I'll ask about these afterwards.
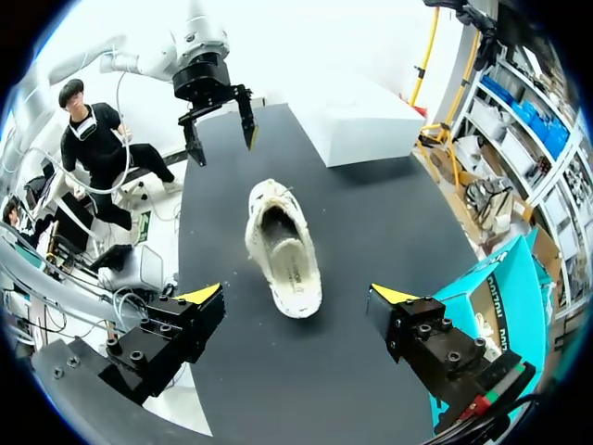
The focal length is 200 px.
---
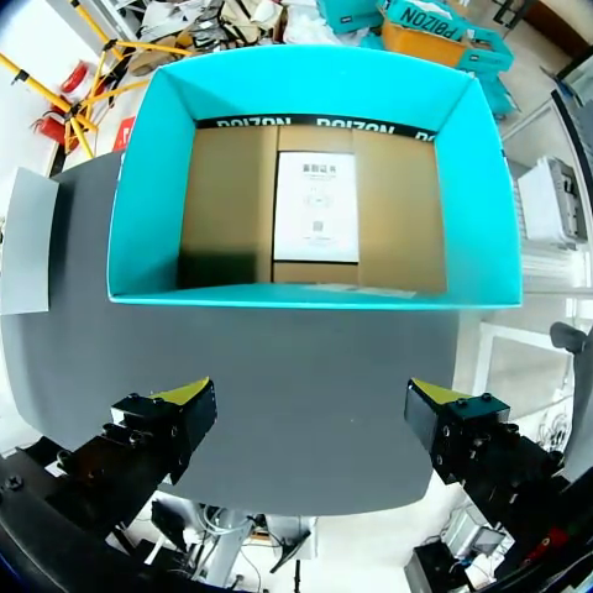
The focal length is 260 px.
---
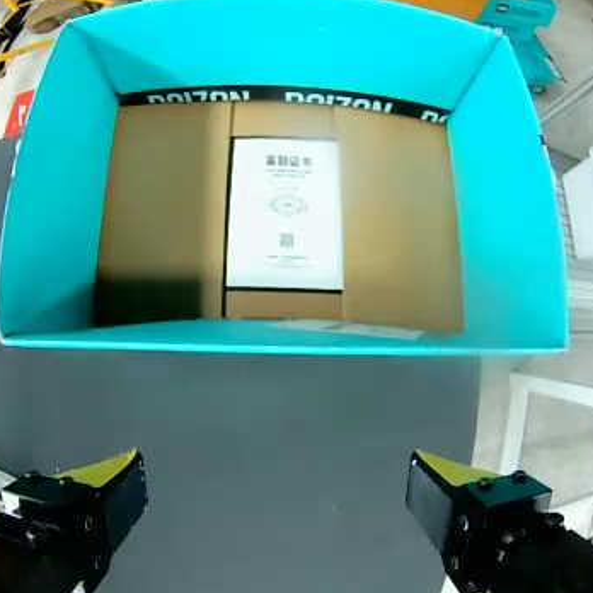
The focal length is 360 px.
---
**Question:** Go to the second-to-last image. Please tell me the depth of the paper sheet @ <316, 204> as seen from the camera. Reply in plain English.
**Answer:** 34.7 cm.

